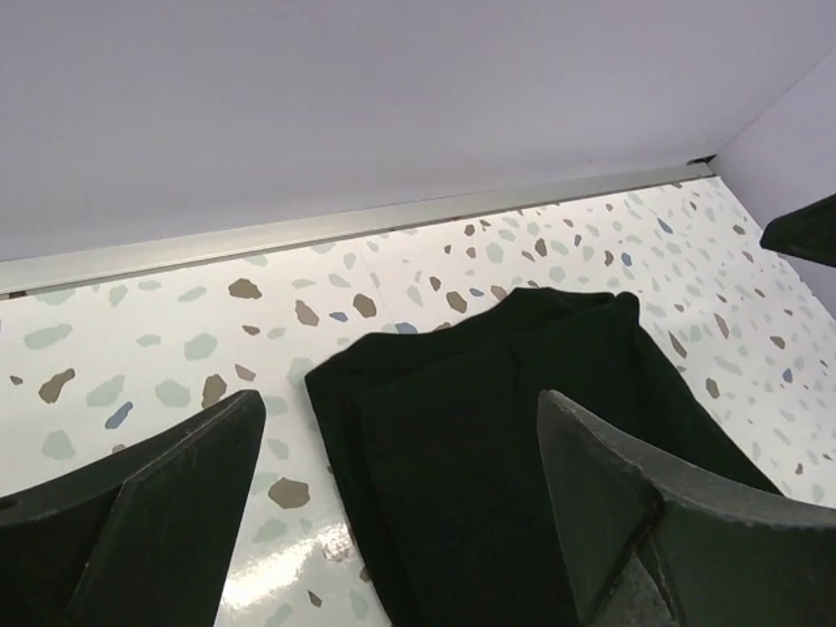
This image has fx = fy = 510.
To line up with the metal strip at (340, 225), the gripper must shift left.
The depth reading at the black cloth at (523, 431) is 12.9 inches.
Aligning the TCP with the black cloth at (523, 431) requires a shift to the right.
